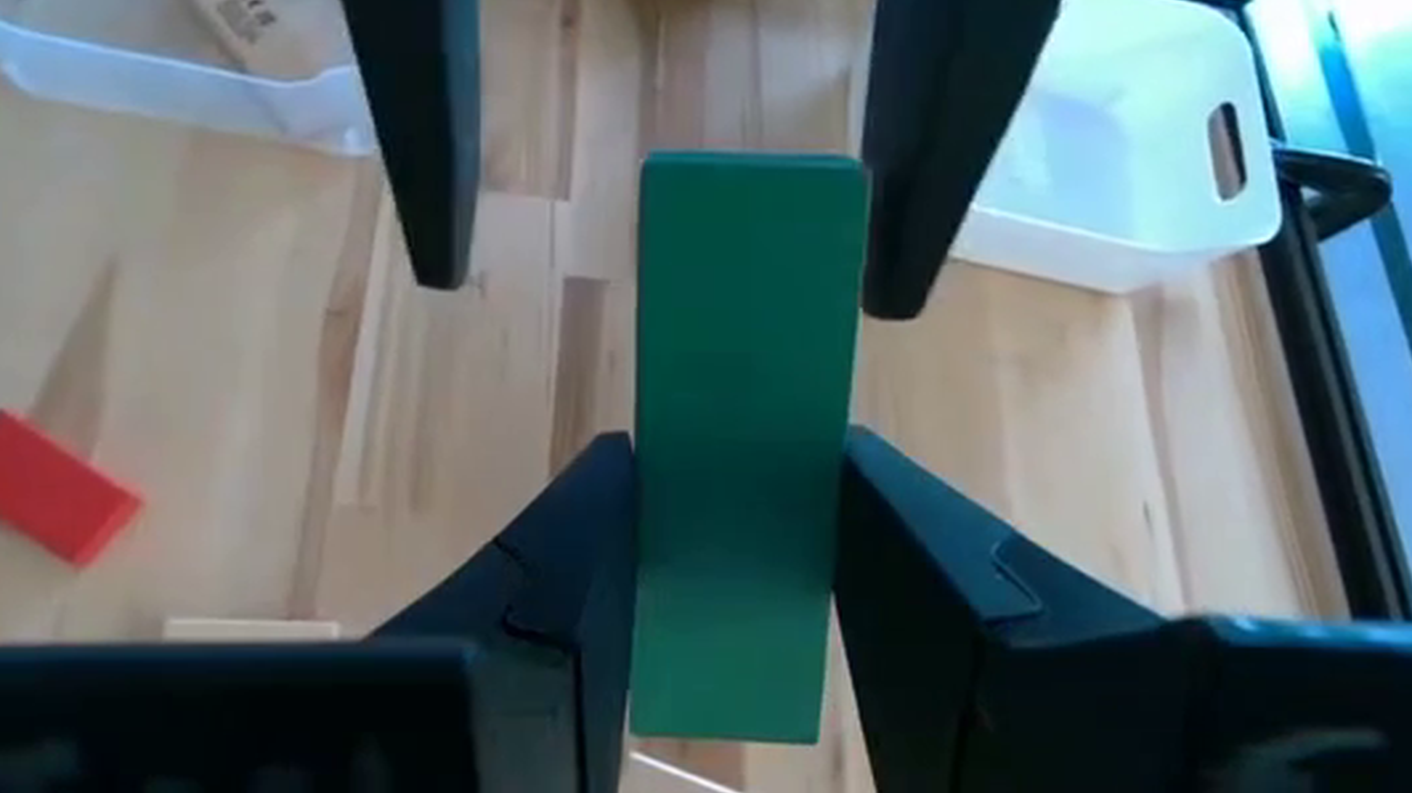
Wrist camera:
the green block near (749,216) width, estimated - 0.023 m.
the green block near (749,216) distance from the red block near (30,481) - 0.338 m.
